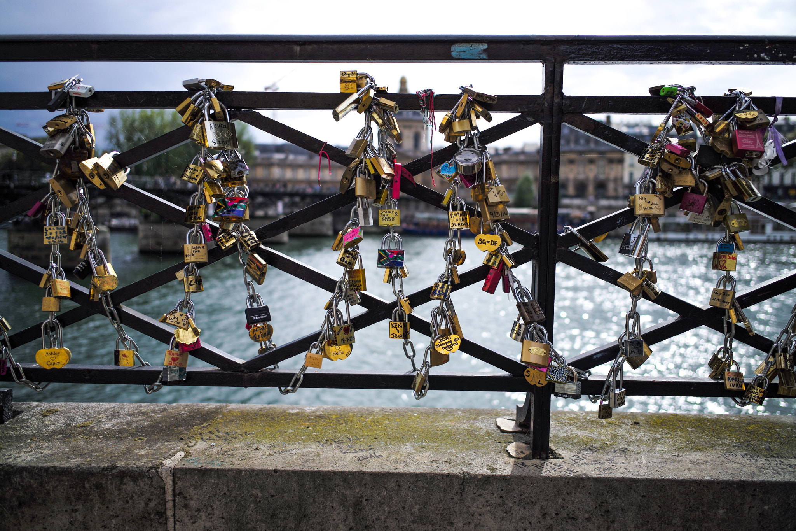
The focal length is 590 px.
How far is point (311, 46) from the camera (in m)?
1.09
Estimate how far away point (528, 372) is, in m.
1.12
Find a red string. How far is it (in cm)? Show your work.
Location: (432, 120)
Opposite edges: (426, 88), (435, 186)
Span in the image = √((435 - 426)² + (186 - 88)²) = 98 px
Actual span ≈ 17.7 cm
Depth = focal length × actual span / span in the image = 590 × 17.7 / 98 = 106.6 cm
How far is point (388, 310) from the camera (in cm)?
114.8
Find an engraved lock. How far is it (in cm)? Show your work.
Location: (220, 131)
Opposite edges: (205, 104), (228, 149)
Span in the image = √((228 - 205)² + (149 - 104)²) = 51 px
Actual span ≈ 9.2 cm
Depth = focal length × actual span / span in the image = 590 × 9.2 / 51 = 106.4 cm
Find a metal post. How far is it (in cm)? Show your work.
Location: (547, 233)
Opposite edges: (540, 456), (553, 61)
Span in the image = √((553 - 540)² + (456 - 61)²) = 395 px
Actual span ≈ 72.9 cm
Depth = focal length × actual span / span in the image = 590 × 72.9 / 395 = 108.9 cm
